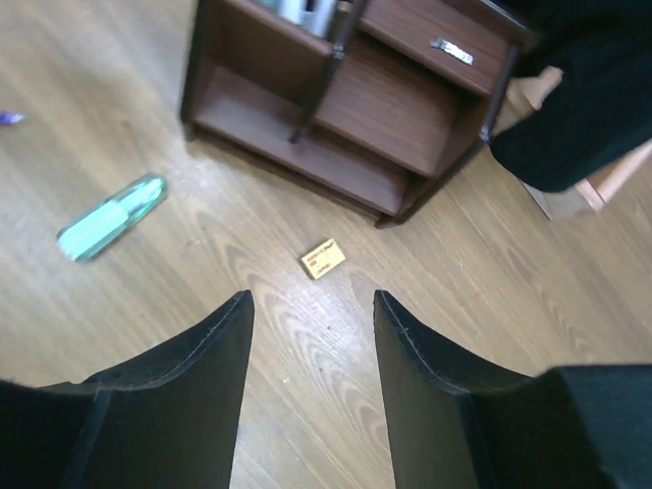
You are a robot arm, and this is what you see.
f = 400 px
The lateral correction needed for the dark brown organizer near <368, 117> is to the right.
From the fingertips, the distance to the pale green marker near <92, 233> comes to 21.7 cm.
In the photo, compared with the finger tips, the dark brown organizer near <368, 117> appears higher.
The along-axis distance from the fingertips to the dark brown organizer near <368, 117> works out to 16.3 cm.
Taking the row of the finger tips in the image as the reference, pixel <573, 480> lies below it.
